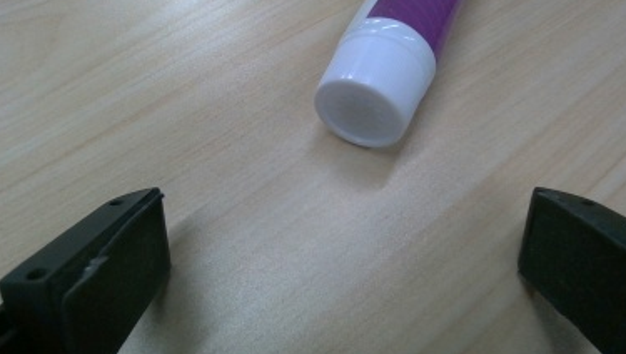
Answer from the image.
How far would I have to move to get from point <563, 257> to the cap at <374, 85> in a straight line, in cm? 5.7 cm
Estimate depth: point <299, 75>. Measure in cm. 13.0 cm
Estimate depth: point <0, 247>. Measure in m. 0.102 m
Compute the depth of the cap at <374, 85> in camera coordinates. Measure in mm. 93 mm
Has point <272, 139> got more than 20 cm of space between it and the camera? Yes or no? No
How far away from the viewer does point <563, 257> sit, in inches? 3.0 in
